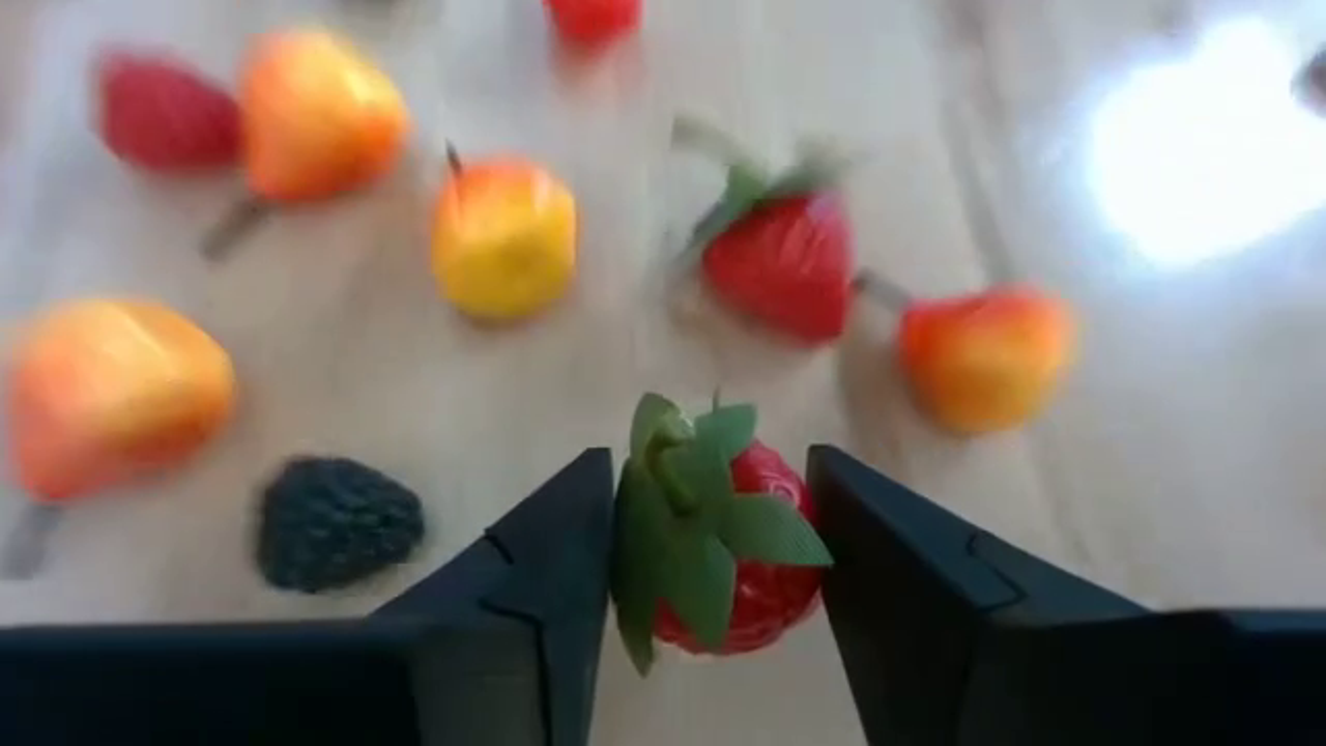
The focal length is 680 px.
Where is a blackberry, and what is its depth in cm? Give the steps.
Location: (340, 525)
Edge pixels: (340, 458), (340, 587)
Span in pixels = 587 − 458 = 129 px
Actual span ≈ 2.1 cm
Distance from the camera = focal length × actual span / span in pixels = 680 × 2.1 / 129 = 11.1 cm
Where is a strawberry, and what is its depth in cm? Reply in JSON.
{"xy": [722, 543], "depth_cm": 8.3}
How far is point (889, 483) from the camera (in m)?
0.092
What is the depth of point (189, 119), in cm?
13.6
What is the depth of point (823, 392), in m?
0.147
